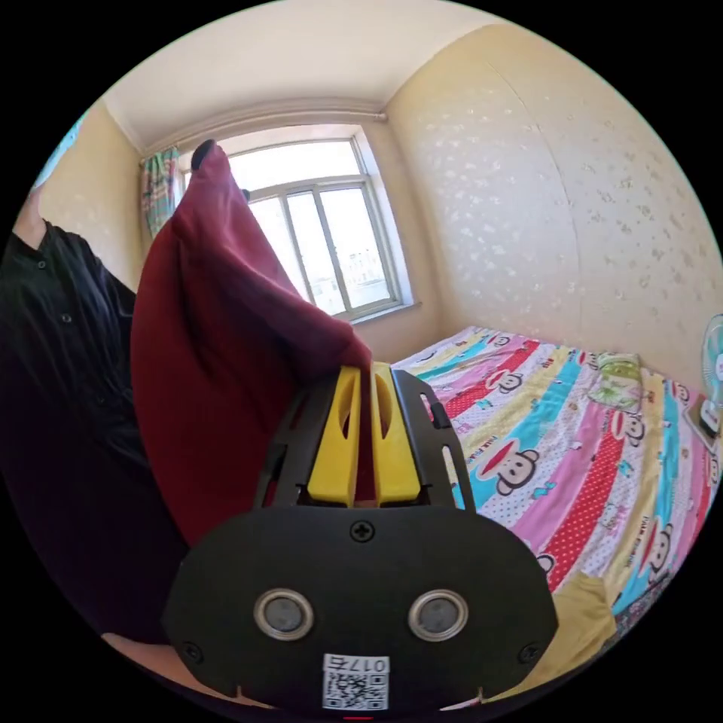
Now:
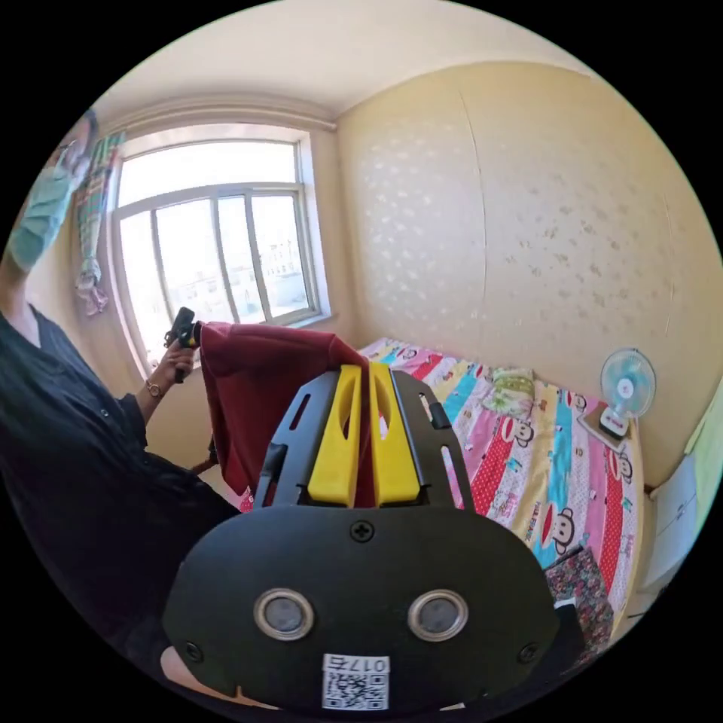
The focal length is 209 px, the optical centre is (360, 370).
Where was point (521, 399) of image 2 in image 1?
[631, 387]
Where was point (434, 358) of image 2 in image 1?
[530, 345]
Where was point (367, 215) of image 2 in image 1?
[439, 194]
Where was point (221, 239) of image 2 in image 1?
[295, 233]
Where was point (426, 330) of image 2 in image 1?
[519, 312]
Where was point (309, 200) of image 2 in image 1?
[377, 189]
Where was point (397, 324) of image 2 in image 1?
[485, 308]
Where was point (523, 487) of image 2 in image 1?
[634, 497]
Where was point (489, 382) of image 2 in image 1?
[594, 370]
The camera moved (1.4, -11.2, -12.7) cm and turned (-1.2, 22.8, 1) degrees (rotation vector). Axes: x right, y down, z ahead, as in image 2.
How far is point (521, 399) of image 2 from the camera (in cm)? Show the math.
Match in image 1: (631, 387)
Lens distortion: too large to triangulate
Depth by eye ≈ 89.6 cm
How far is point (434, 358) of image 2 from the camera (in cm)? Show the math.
Match in image 1: (530, 345)
Lens distortion: too large to triangulate
Depth by eye ≈ 148.1 cm
